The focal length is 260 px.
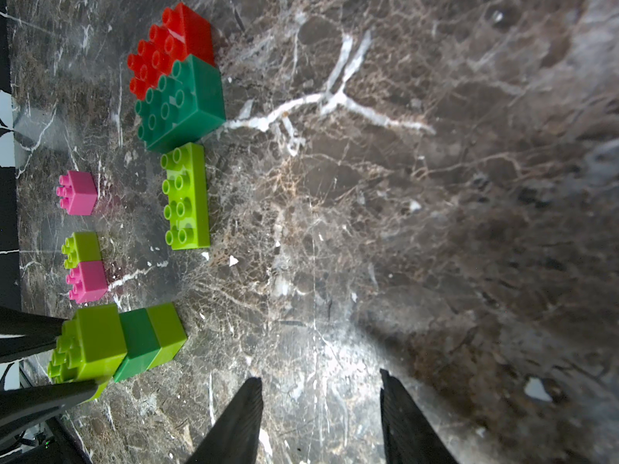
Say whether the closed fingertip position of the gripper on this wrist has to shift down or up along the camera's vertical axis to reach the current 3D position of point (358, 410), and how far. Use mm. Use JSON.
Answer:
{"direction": "down", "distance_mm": 23}

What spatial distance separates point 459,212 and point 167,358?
0.700ft

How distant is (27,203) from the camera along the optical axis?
480mm

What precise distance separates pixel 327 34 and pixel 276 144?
5.3 centimetres

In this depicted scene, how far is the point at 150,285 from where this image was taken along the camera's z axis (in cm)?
22.6

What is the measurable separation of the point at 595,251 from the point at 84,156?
0.425 metres

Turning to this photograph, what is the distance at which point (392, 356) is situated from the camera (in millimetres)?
107

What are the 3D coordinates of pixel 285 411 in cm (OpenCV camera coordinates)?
(-1.3, 9.2, 14.1)

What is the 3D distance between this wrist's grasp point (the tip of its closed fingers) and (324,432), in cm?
5.2

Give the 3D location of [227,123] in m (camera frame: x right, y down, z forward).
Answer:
(-0.051, -0.062, 0.165)

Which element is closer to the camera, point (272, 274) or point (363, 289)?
point (363, 289)

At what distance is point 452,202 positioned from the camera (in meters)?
0.093

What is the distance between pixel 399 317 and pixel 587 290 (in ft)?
0.189

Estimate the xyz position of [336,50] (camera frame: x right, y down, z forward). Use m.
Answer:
(0.013, -0.077, 0.120)

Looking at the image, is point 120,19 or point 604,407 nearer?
point 604,407

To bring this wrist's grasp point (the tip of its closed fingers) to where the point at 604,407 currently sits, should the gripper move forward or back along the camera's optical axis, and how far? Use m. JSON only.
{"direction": "back", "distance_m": 0.023}

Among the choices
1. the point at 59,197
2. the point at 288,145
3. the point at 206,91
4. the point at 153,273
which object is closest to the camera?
the point at 288,145

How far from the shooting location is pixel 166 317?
193mm

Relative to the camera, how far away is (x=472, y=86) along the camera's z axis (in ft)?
0.293

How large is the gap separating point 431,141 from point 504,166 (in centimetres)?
2.5

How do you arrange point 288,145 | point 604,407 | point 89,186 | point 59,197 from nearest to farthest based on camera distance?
1. point 604,407
2. point 288,145
3. point 89,186
4. point 59,197

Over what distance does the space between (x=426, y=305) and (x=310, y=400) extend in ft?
0.254

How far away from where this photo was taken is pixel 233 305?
0.165 meters

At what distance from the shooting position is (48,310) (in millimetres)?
418

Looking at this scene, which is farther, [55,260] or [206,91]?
[55,260]

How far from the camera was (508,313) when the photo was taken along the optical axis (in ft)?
0.275

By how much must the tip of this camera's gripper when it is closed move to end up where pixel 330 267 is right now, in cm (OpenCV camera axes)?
(0.6, -3.7, 2.9)
